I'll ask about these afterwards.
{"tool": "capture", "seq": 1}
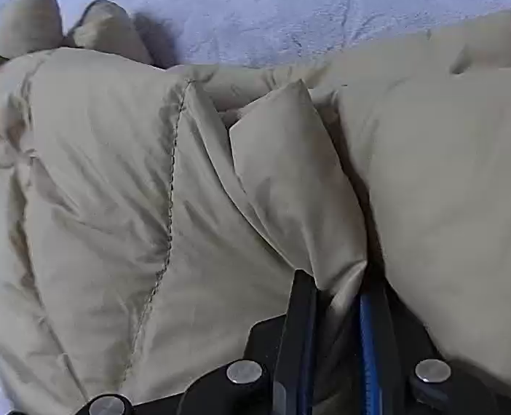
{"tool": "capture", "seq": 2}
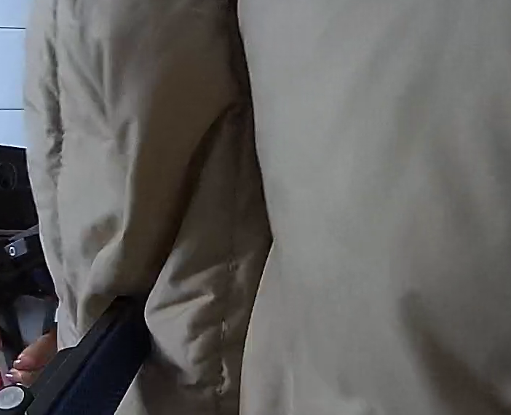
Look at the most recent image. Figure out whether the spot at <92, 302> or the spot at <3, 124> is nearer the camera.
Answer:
spot at <92, 302>
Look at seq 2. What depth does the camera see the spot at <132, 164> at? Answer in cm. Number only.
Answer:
11.3
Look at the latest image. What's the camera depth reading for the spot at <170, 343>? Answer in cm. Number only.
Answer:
11.6
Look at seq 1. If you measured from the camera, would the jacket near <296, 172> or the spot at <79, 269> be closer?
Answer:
jacket near <296, 172>
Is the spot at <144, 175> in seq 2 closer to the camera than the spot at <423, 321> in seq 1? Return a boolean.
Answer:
False
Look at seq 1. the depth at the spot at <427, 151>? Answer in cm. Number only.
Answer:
9.6
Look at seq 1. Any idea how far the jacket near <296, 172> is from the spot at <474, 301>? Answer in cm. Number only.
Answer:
5.3
